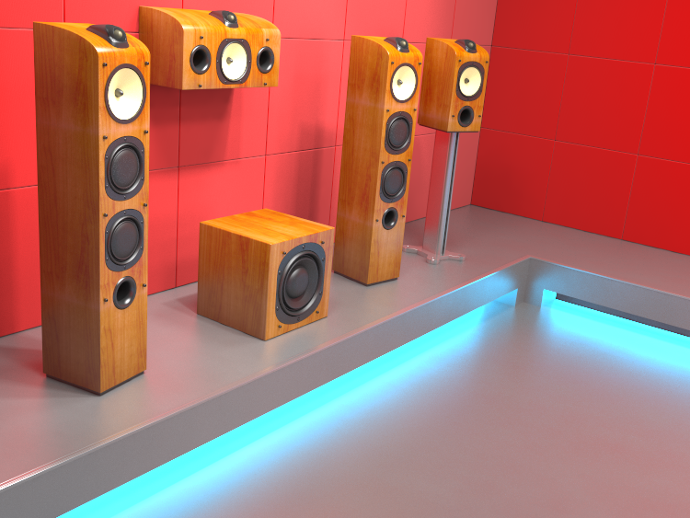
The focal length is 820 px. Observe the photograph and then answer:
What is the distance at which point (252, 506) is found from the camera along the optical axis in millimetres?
2369

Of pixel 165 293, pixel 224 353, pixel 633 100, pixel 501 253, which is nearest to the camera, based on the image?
pixel 224 353

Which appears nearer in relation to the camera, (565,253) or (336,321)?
(336,321)

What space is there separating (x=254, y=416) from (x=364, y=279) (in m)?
1.06

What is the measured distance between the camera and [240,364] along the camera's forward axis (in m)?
2.69

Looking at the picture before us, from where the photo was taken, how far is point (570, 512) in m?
2.47

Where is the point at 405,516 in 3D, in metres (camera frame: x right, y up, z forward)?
(0.18, -0.75, 2.38)

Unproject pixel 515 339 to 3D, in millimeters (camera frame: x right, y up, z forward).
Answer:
(794, -372, 3781)

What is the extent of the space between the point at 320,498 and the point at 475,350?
1383 mm

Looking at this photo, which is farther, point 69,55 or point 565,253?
point 565,253

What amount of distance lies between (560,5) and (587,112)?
631mm

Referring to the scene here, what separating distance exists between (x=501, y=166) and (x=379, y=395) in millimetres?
2415

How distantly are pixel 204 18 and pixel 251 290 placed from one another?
3.18 ft

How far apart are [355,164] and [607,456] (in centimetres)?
155

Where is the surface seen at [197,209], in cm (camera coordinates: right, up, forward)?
(-60, 20, 333)

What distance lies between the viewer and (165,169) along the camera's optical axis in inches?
124

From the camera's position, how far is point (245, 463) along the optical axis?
2.59 meters

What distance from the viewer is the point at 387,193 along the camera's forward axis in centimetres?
347

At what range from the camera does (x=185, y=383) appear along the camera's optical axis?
2533 millimetres

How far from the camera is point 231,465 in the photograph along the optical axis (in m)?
2.57

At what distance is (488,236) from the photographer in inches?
178

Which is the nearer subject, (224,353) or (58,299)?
(58,299)

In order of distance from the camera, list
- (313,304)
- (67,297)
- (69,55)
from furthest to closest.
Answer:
(313,304)
(67,297)
(69,55)
